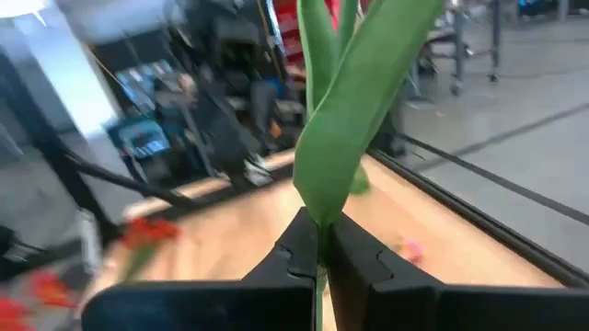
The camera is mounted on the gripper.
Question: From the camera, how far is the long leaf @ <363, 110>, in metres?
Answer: 0.087 m.

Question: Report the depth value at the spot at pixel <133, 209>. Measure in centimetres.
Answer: 88.4 cm.

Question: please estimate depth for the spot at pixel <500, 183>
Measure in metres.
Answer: 1.967 m.

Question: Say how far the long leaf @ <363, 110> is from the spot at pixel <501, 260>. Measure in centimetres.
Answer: 46.9 cm.

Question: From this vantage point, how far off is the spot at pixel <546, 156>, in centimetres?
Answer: 210.5 cm.

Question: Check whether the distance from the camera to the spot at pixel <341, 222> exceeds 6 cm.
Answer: Yes.

